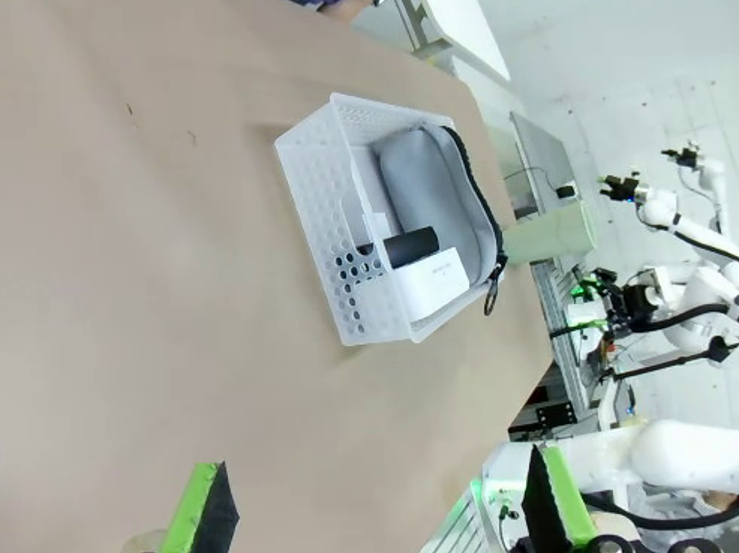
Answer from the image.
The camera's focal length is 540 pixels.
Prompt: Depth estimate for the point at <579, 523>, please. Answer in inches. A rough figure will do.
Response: 4 in

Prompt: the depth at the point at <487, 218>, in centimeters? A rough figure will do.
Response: 59 cm

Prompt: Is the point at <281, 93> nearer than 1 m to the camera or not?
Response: Yes

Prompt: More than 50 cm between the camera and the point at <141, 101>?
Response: No

